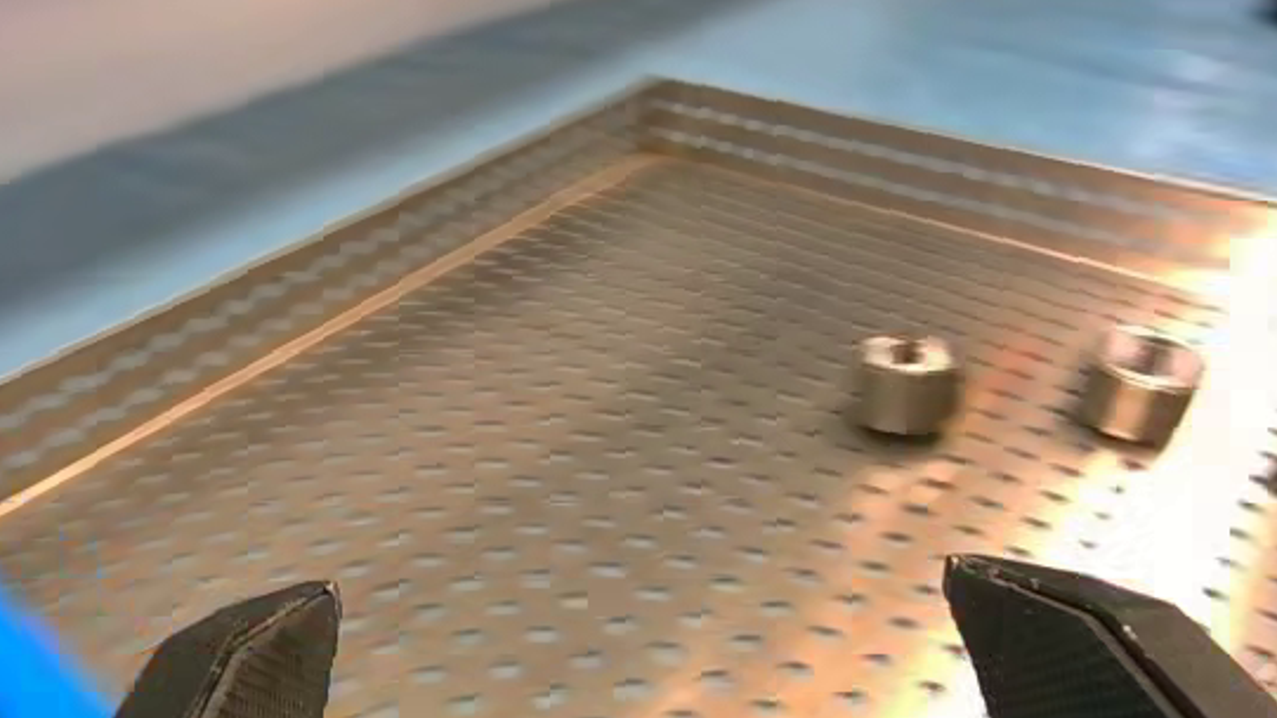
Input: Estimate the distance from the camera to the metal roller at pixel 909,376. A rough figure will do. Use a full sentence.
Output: Relative to the camera, the metal roller at pixel 909,376 sits at a depth of 0.29 m.
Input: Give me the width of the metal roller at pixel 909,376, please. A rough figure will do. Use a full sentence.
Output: A grasp on the metal roller at pixel 909,376 requires a jaw opening of about 0.03 m.
